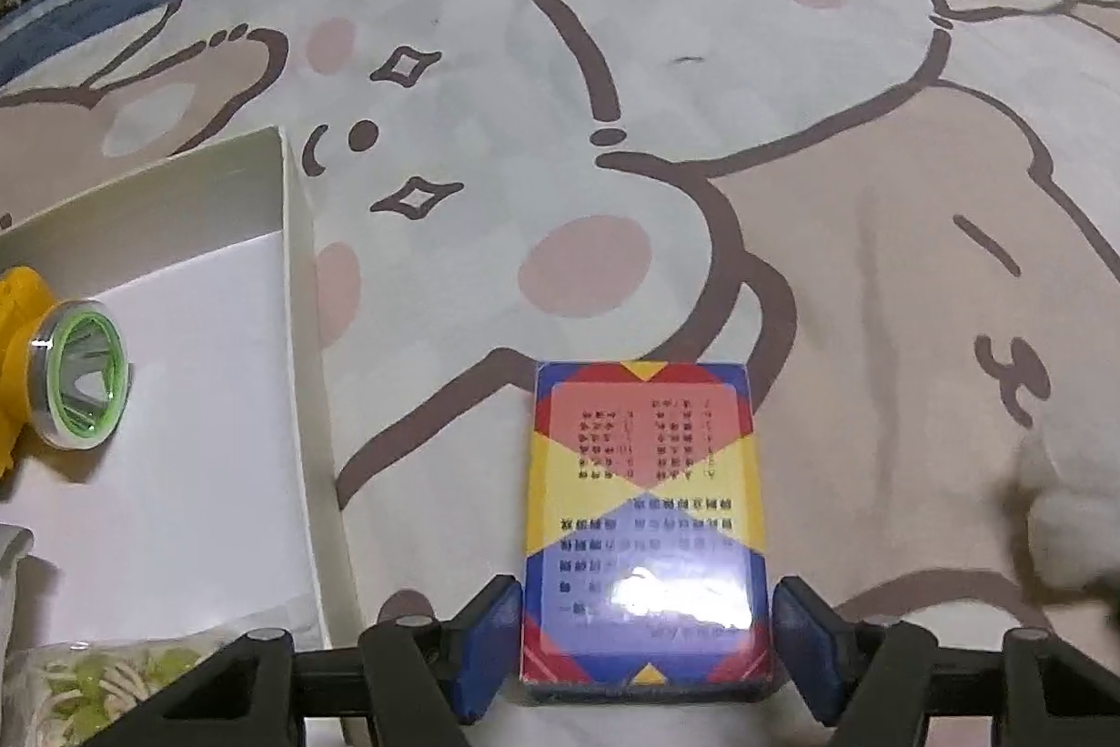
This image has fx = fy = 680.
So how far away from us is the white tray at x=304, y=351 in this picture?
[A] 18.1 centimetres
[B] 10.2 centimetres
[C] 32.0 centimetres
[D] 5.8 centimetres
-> [A]
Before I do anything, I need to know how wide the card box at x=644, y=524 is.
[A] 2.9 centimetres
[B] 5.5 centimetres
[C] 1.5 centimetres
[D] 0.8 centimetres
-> [B]
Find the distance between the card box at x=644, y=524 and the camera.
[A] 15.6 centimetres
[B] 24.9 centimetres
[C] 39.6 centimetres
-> [A]
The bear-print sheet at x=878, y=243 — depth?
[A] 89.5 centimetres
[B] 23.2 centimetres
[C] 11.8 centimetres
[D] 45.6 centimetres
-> [B]
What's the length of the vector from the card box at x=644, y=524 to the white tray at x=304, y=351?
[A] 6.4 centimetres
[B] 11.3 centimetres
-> [B]
